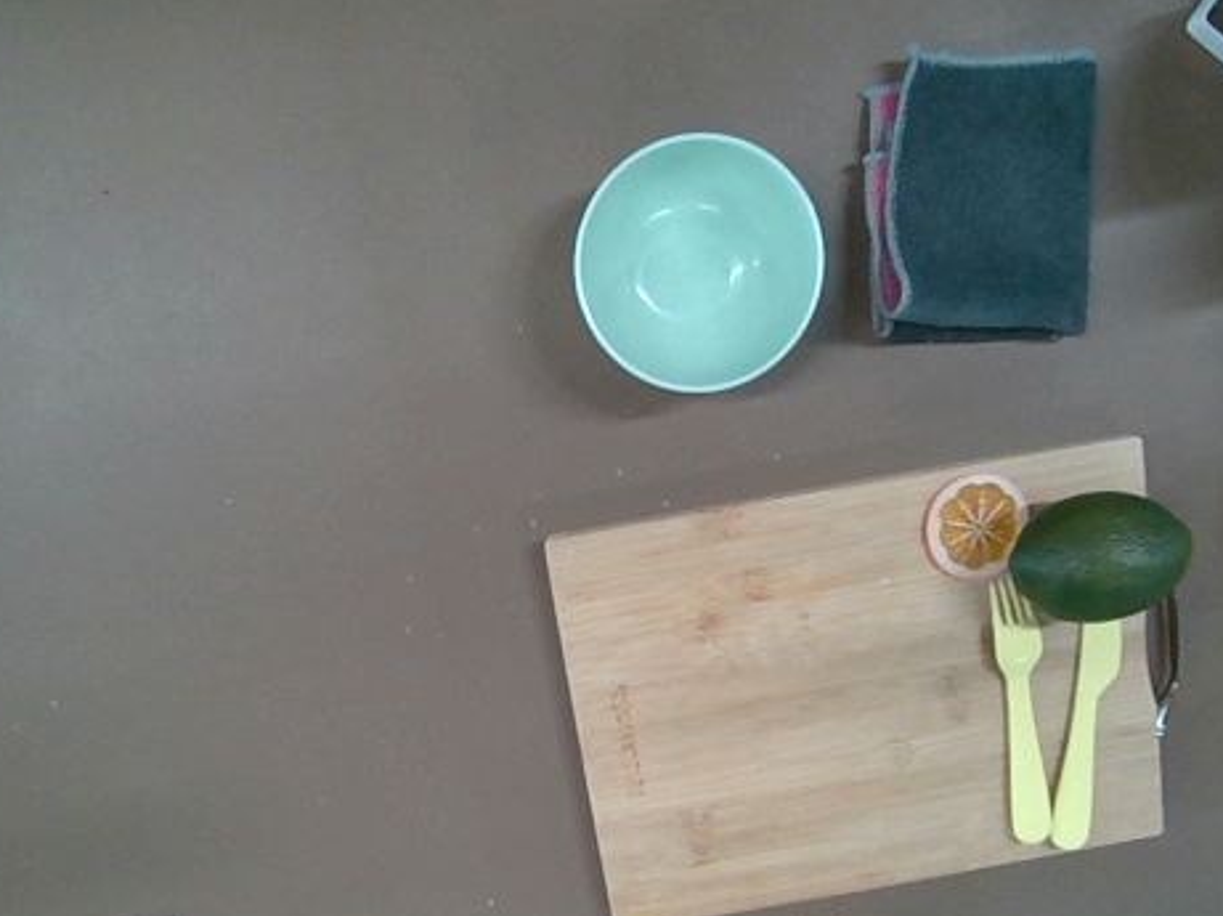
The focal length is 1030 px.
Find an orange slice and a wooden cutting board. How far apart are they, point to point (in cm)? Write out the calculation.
Orange slice: at (974, 519), depth: about 55.3 cm
Wooden cutting board: at (786, 686), depth: about 57.5 cm
Offset in the image plane: about 13.4 cm
Depth offset = 57.5 - 55.3 = 2.2 cm
Straight-line distance = sqrt(offset in the image plane^2 + depth offset^2) = sqrt(13.4^2 + 2.2^2) = 13.6 cm
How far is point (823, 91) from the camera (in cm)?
52.6
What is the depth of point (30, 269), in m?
0.54
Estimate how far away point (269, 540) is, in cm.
56.9
